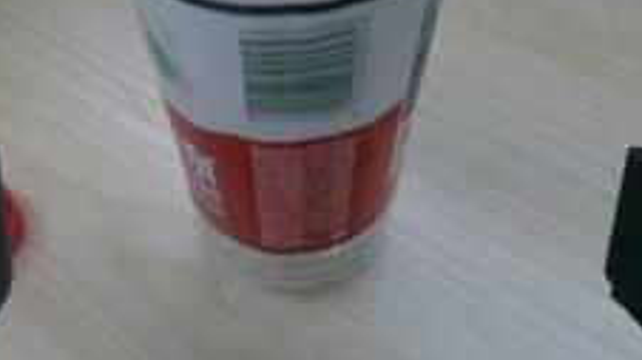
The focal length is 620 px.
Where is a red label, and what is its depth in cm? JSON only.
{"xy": [294, 197], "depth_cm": 14.4}
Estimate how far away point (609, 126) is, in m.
0.23
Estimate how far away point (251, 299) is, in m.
0.20
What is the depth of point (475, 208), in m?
0.21
